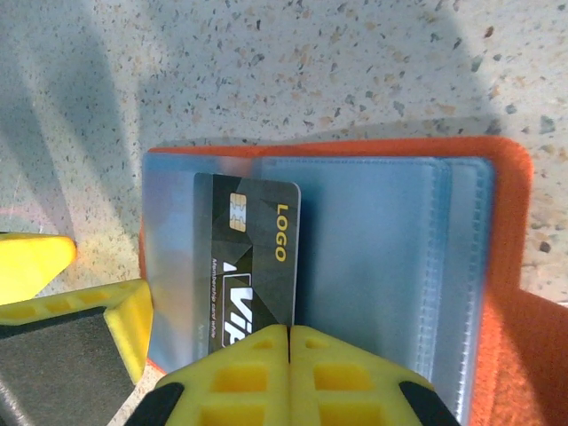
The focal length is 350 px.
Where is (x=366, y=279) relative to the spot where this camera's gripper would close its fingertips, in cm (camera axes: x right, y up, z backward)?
(1.9, 1.9, 0.6)

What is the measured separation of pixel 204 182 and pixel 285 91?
41mm

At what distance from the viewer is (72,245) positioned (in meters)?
0.216

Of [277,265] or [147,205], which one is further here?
[147,205]

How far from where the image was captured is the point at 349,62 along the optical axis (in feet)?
0.329

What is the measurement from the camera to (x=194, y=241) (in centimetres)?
12.6

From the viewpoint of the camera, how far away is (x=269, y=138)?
0.392 feet

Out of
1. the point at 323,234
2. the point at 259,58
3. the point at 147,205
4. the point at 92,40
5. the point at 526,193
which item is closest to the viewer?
the point at 526,193

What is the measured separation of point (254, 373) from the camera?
72mm

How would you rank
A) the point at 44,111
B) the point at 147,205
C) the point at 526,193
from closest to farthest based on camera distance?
the point at 526,193 → the point at 147,205 → the point at 44,111

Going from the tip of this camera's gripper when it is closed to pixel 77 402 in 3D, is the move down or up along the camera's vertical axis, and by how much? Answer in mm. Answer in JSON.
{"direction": "down", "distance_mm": 27}

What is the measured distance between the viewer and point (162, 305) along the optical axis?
0.479 ft

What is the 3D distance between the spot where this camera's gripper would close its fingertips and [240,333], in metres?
0.024

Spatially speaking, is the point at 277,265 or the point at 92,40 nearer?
the point at 277,265

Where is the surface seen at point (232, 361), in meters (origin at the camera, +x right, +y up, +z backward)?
(-0.011, -0.030, -0.072)

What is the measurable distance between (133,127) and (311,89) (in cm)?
10.7

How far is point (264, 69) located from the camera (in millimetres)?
120

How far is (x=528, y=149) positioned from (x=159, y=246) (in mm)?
129

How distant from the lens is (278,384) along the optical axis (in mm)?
63

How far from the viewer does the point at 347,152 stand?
98mm

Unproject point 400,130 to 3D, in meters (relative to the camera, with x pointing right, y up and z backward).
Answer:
(0.030, 0.023, -0.092)

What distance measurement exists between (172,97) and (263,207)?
3.34 inches

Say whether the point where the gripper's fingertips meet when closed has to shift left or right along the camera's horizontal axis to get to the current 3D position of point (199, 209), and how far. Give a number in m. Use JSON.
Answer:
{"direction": "left", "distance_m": 0.032}

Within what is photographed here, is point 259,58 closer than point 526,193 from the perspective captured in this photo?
No

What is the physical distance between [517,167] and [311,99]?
0.196ft

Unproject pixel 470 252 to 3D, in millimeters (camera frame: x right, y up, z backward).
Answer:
(41, -8, -76)

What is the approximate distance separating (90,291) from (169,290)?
2.9 centimetres
